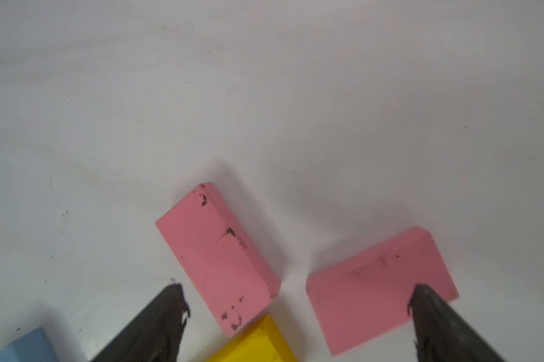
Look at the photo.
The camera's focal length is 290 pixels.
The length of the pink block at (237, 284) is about 6.1 centimetres.
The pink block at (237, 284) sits 13.2 centimetres from the camera.
